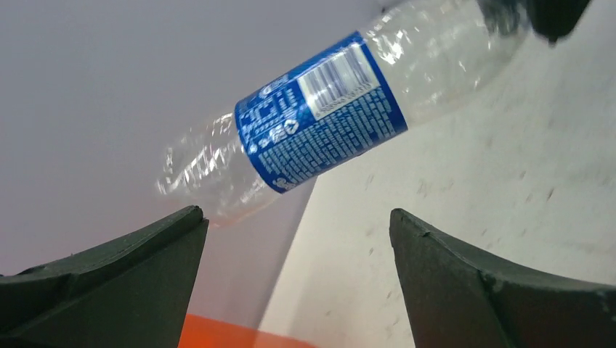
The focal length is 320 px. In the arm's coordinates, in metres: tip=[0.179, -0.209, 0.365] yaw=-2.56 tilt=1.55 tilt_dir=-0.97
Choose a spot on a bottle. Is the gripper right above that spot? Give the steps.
Bottle: at (409, 67)
Where the gripper would land: (575, 325)
Offset right in the image ≈ 0.069 m (as if seen from straight overhead; perspective puts the point's pixel left of the landing spot)
Offset up in the image ≈ 0.050 m
Image right, in the arm's axes = (cos(yaw), sin(yaw)) = (cos(-2.56), sin(-2.56)) = (-0.836, -0.549)
Image up, in the arm's axes = (-sin(yaw), cos(yaw)) = (0.549, -0.836)
Move = offset right · image right + offset up · image up = 0.069 · (-0.836, -0.549) + 0.050 · (0.549, -0.836) = (-0.030, -0.080) m
Target = tip + move = (0.179, -0.209) + (-0.030, -0.080) = (0.149, -0.289) m
Distance to move = √((-0.030)² + (-0.080)²) = 0.085 m
Lined up (within 0.02 m)? 0.085 ≥ 0.02, so no
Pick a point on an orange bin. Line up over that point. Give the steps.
Orange bin: at (206, 333)
Where the gripper would land: (575, 325)
Offset right in the image ≈ -0.381 m
Offset up in the image ≈ 0.019 m (as if seen from straight overhead; perspective puts the point's pixel below the landing spot)
Image right, in the arm's axes = (cos(yaw), sin(yaw)) = (cos(-2.56), sin(-2.56)) = (-0.836, -0.549)
Image up, in the arm's axes = (-sin(yaw), cos(yaw)) = (0.549, -0.836)
Move = offset right · image right + offset up · image up = -0.381 · (-0.836, -0.549) + 0.019 · (0.549, -0.836) = (0.329, 0.193) m
Target = tip + move = (0.179, -0.209) + (0.329, 0.193) = (0.508, -0.016) m
Distance to move = √(0.329² + 0.193²) = 0.381 m
Lined up before moving (within 0.02 m)? 0.381 ≥ 0.02, so no
